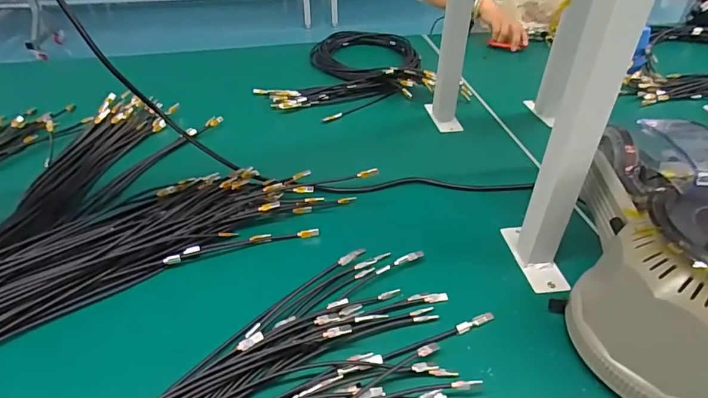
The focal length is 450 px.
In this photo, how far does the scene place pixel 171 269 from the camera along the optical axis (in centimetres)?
48.7

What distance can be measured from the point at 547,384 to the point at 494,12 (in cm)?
87.5

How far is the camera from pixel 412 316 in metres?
0.433

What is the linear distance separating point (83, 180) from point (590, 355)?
63.2 cm

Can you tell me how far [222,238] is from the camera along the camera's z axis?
1.716 ft

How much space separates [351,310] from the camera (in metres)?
0.442

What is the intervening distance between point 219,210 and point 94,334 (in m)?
0.178

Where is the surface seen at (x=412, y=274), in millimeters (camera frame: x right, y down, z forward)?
(61, 80, 475)

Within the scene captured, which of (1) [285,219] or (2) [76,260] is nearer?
(2) [76,260]

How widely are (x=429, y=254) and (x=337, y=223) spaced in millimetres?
121

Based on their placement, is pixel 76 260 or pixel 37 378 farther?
pixel 76 260

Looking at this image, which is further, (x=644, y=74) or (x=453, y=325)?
(x=644, y=74)

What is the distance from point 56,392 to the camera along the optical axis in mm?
399

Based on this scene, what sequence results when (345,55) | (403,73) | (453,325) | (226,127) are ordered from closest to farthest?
(453,325)
(226,127)
(403,73)
(345,55)

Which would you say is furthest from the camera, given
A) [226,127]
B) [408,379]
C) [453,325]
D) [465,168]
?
[226,127]

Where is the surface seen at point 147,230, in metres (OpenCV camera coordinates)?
(-0.229, 0.035, 0.500)

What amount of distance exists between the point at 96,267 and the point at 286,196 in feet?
0.732

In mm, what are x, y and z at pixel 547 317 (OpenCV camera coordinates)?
(186, 114, 433)

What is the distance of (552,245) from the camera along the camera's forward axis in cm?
46.8

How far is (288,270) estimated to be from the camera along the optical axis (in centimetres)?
51.5

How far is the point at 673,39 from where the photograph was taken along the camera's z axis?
1087 millimetres

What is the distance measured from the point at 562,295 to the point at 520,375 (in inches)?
3.99

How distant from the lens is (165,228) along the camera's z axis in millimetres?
507
